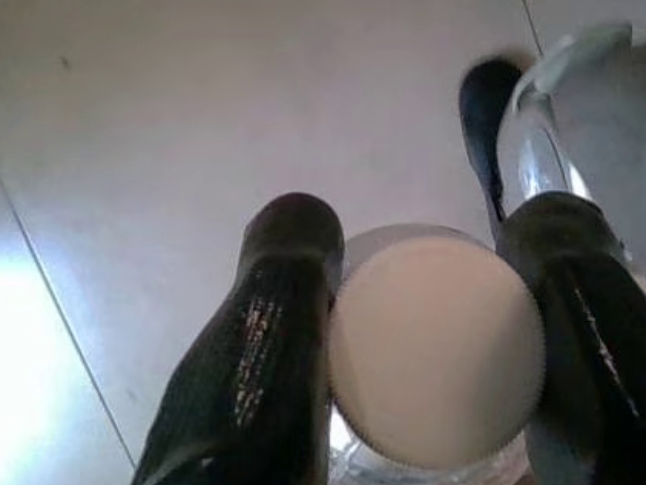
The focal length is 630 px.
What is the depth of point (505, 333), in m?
0.08
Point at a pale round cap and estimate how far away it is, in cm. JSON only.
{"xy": [438, 343], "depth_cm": 7.8}
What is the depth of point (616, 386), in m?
0.06
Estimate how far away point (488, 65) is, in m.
0.57
